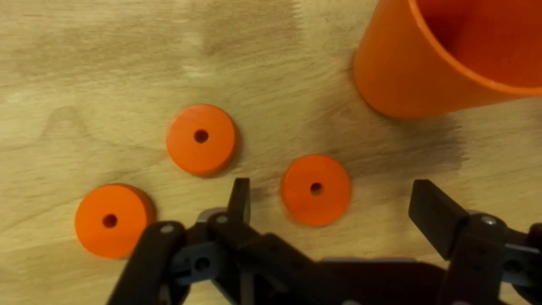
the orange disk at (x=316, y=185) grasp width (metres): 0.04
